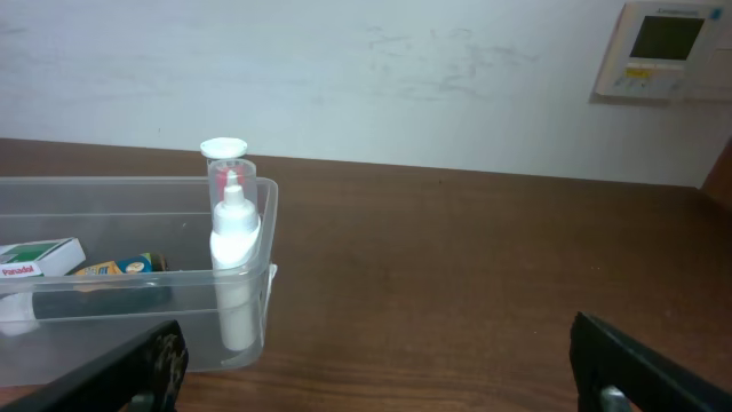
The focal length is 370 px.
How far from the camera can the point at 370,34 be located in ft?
1.738

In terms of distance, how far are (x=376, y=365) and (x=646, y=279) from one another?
32.0 cm

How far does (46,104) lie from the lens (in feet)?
1.935

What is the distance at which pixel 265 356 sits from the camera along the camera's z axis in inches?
11.32

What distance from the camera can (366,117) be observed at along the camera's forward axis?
59.1 cm

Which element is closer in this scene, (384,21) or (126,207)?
(126,207)

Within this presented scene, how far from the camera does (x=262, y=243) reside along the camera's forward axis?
0.248 meters

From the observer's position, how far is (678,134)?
1.858 ft

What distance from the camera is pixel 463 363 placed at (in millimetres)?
293

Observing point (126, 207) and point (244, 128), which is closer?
point (126, 207)

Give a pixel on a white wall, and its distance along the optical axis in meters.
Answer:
[399,69], 0.550 meters

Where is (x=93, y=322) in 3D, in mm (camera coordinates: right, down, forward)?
(-166, 72, 226)

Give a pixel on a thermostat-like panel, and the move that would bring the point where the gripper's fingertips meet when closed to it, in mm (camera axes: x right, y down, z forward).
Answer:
(661,48), offset (404, -246, 402)

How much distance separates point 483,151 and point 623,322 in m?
0.330

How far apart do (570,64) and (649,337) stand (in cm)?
37.5

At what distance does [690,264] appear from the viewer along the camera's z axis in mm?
428

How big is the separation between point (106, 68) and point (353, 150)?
0.398 meters

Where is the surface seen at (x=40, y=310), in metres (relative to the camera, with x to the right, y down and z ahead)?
(-0.190, 0.062, 0.216)

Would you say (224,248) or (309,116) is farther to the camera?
(309,116)

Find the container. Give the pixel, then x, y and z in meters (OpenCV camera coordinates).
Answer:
[265, 234], at (-0.067, 0.020, 0.257)
